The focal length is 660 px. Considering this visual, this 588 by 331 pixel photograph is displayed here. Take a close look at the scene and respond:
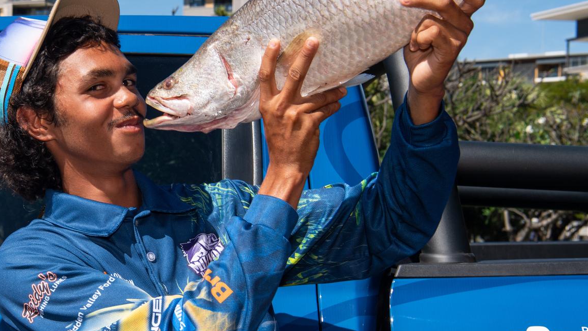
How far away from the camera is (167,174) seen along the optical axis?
2.00 metres

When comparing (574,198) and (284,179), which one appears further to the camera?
(574,198)

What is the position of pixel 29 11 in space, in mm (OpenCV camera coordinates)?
(-16742, -9773, 41478)

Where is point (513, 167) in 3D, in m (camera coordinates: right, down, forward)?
(0.67, 0.01, 2.02)

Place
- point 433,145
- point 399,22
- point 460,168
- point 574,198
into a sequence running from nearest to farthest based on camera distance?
1. point 399,22
2. point 433,145
3. point 460,168
4. point 574,198

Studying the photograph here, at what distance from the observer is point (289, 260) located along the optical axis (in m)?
1.62

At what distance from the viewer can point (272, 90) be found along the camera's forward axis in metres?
1.29

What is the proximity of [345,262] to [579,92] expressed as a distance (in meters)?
9.20

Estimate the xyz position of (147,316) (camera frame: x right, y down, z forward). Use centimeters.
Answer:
(-28, 29, 126)

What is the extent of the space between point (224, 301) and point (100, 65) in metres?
0.73

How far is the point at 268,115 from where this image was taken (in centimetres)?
130

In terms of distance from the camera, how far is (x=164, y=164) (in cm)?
202

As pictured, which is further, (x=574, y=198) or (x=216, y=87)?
(x=574, y=198)

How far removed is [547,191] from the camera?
3.14m

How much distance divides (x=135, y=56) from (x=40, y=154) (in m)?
0.40

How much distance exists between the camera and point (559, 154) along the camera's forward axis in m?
2.02

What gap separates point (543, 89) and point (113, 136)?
11.3 metres

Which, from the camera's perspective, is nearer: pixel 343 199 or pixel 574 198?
pixel 343 199

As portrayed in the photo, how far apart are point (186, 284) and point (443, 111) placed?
721 millimetres

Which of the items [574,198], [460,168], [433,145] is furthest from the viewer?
[574,198]

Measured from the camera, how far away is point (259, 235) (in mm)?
1268

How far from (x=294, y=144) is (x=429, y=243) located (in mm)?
567

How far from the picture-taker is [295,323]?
5.19 ft
